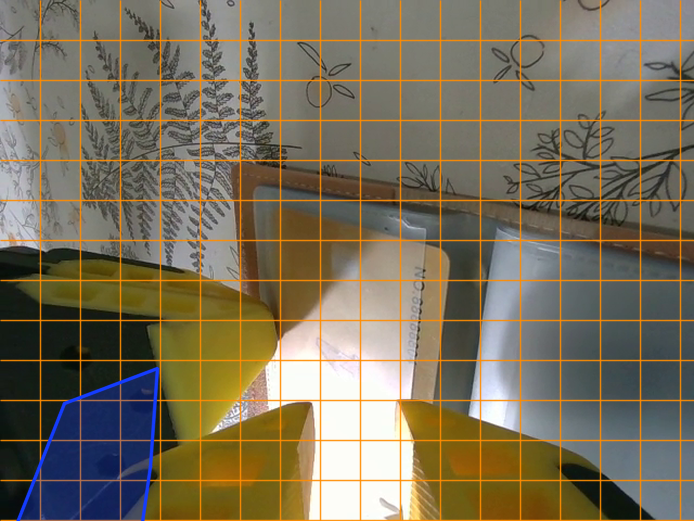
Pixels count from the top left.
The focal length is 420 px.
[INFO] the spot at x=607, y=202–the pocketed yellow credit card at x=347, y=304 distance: 6.3 cm
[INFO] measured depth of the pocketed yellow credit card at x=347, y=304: 11.1 cm
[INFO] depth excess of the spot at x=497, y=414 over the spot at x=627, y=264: 2.1 cm
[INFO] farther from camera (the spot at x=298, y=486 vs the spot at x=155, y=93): the spot at x=155, y=93
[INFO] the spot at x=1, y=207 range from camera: 32.5 cm
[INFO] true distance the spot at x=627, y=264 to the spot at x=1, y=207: 40.9 cm
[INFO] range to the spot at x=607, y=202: 7.7 cm
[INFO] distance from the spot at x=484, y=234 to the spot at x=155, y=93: 13.3 cm
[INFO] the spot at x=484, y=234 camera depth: 8.8 cm
